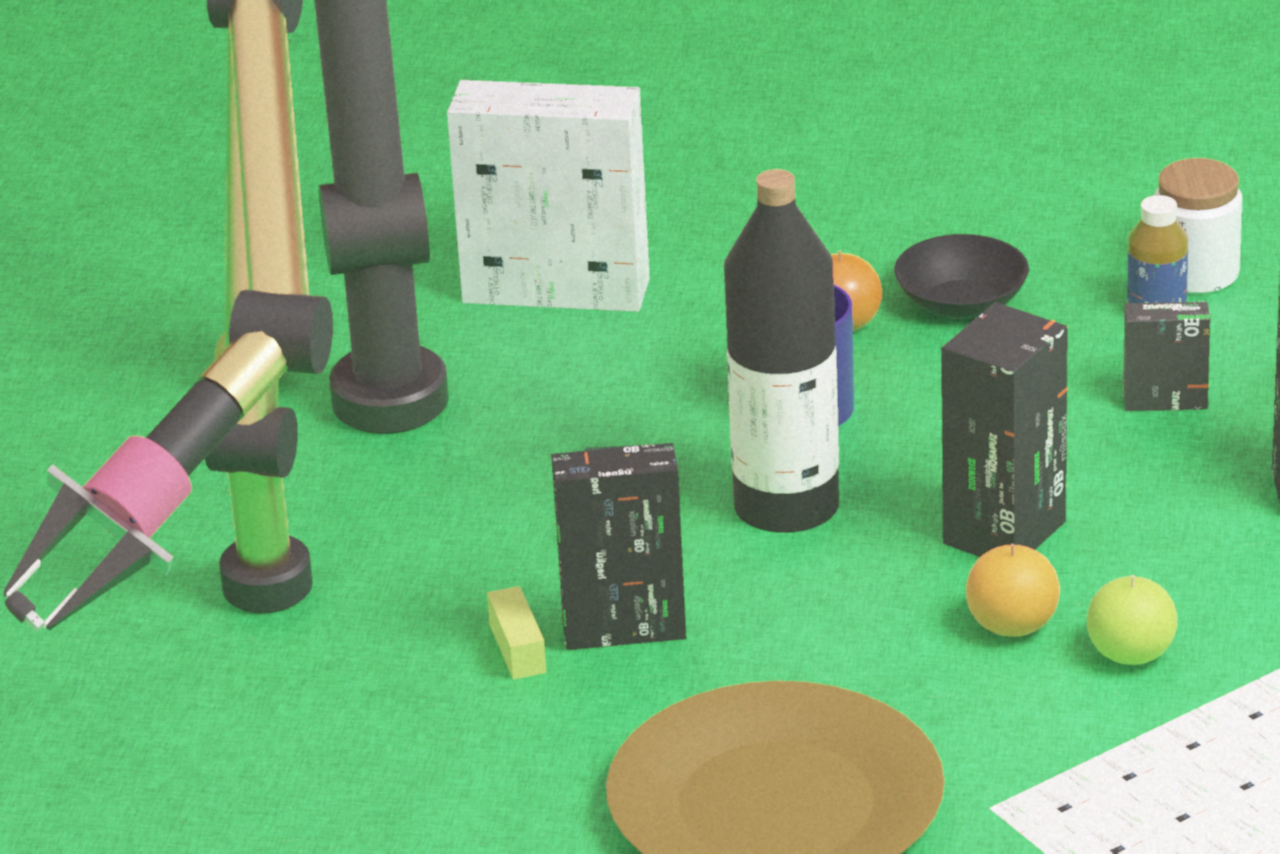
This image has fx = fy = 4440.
So which is further, the spot at pixel (111, 261) or the plate at pixel (775, 774)?
Answer:
The spot at pixel (111, 261)
From the camera's point of view, which is nearer: the spot at pixel (143, 480) or the spot at pixel (191, 631)?
Answer:
The spot at pixel (143, 480)
Which of the spot at pixel (679, 26) and the spot at pixel (654, 737) is at the front, depth-wise?
Answer:
The spot at pixel (654, 737)
How much distance separates the camera from the box at pixel (1166, 356)? A rough figure will do. Spell it out.
Answer:
Three hundred seventy-four centimetres
What is the true 3D distance from the bottle at pixel (781, 366) to the box at pixel (1166, 356)? A rough figure will do. Spell it out.
Answer:
Thirty-eight centimetres
